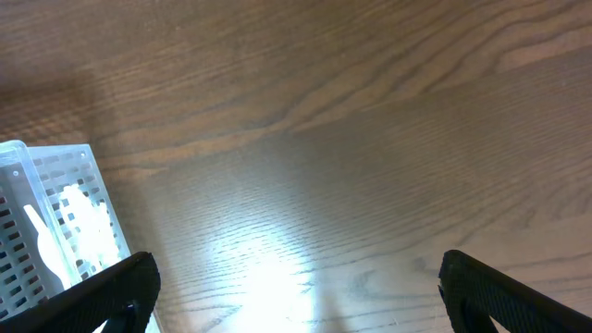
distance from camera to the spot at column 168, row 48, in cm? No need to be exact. ~31 centimeters.
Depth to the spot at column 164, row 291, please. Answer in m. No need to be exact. ~0.35 meters.
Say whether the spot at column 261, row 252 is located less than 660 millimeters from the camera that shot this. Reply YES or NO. YES.
